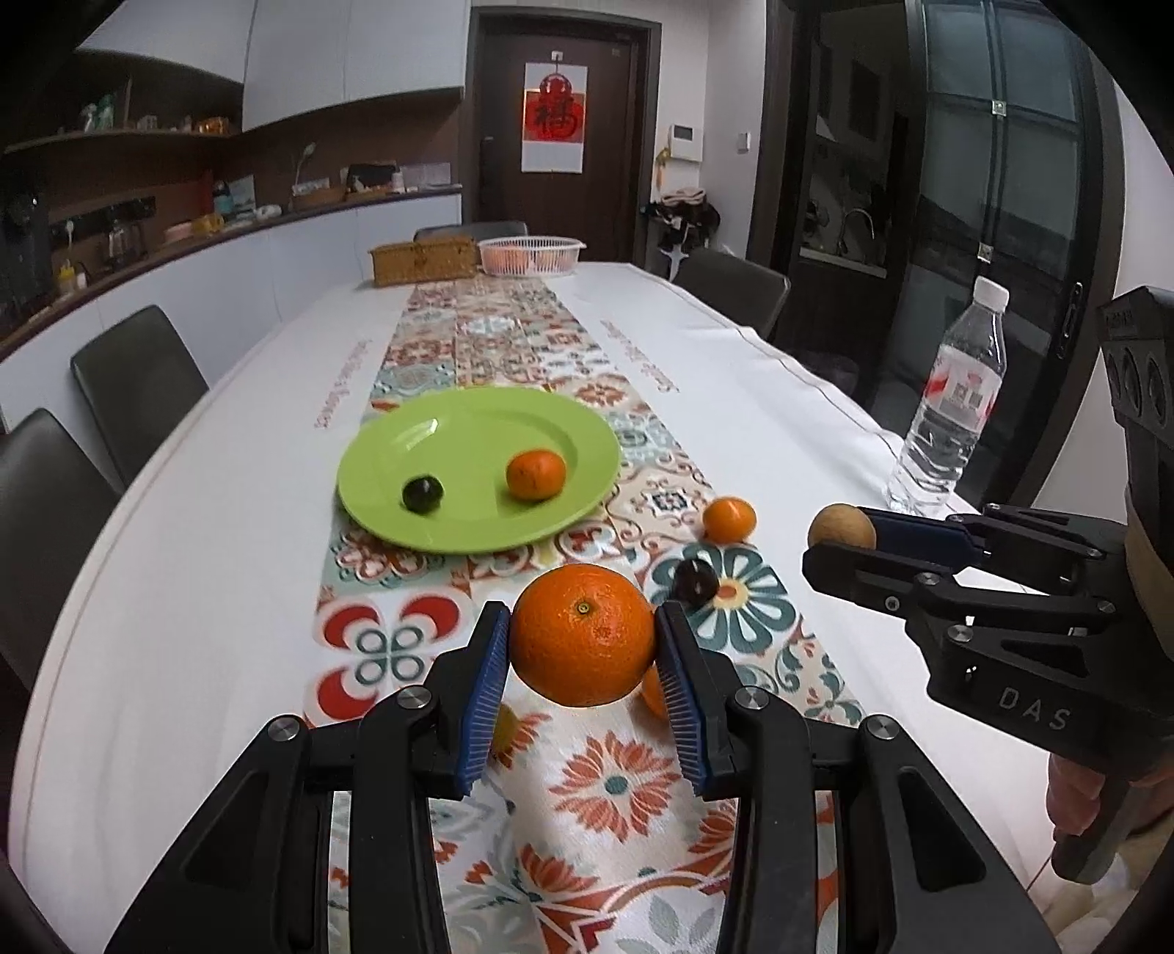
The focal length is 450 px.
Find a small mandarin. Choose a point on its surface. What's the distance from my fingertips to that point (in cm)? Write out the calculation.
Where the fingertips would meet: pixel (580, 616), depth ≈ 13.1 cm
Small mandarin: pixel (537, 474), depth ≈ 29.3 cm
Ahead = object depth - fingertip depth = 29.3 - 13.1 = 16.2 cm
Right of the fingertips ≈ -2.9 cm
Down from the fingertips ≈ -5.1 cm
Distance = sqrt(ahead^2 + right^2 + down^2) = sqrt(16.2^2 + (-2.9)^2 + (-5.1)^2) = 17.2 cm
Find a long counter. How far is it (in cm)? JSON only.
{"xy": [275, 223], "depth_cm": 134.1}
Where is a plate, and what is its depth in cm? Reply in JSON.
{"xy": [477, 470], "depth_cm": 34.0}
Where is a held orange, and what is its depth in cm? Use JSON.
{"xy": [582, 638], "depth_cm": 10.3}
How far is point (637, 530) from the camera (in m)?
0.30
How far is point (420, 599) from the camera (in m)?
0.25
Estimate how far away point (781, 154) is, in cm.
137.8
